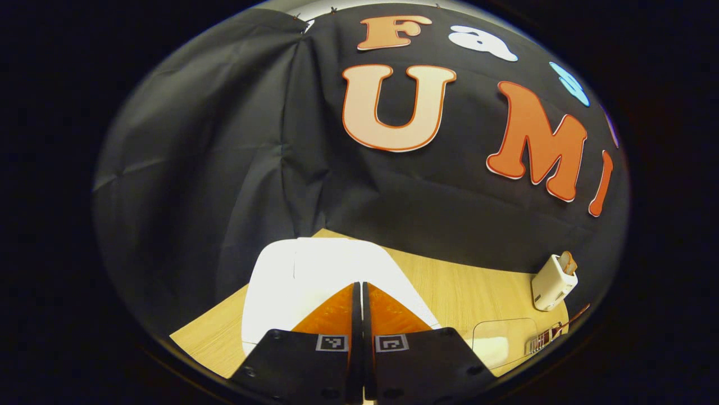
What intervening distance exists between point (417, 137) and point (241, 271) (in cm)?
82.8

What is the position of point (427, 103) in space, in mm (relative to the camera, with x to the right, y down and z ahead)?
(177, -290, 360)

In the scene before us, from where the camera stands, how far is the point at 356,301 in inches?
4.53

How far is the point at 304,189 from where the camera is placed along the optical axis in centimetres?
65.5

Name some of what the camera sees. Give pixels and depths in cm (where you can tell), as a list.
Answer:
- white rice cooker [314, 270]
- holder [540, 340]
- clear container [501, 342]
- toaster [553, 281]
- wooden table [460, 287]: 41.7 cm

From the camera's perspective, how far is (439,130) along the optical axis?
0.377 metres

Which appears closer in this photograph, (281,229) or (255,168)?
(255,168)

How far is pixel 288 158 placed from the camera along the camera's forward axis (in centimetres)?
62.7

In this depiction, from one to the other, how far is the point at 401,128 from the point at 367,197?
252 millimetres

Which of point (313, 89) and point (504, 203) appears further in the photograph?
point (313, 89)

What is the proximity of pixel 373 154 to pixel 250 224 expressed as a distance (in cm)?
52.6

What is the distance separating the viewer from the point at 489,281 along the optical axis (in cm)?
42.1

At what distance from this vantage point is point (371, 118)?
447 mm

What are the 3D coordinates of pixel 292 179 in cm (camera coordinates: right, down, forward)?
(-25.3, -11.4, 66.0)

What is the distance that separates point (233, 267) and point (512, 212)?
99.1cm

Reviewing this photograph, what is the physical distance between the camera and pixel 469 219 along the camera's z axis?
448 millimetres

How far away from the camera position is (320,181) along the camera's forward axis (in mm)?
618

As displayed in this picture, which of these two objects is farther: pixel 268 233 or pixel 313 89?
pixel 268 233
